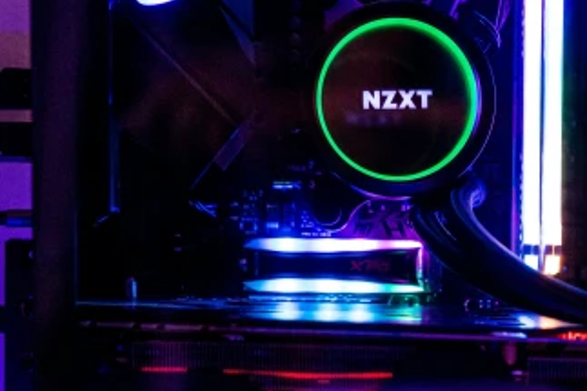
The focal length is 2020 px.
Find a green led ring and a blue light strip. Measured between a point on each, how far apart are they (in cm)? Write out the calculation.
Green led ring: pixel (455, 59), depth ≈ 79.3 cm
Blue light strip: pixel (331, 246), depth ≈ 83.0 cm
Offset across the image ≈ 8.7 cm
Depth offset = 83.0 - 79.3 = 3.7 cm
Distance = √(offset across the image² + depth offset²) = √(8.7² + 3.7²) = 9.5 cm
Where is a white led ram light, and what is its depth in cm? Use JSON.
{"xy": [542, 104], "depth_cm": 83.6}
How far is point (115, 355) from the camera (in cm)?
74.2
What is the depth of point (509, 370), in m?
0.764
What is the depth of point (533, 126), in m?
0.836
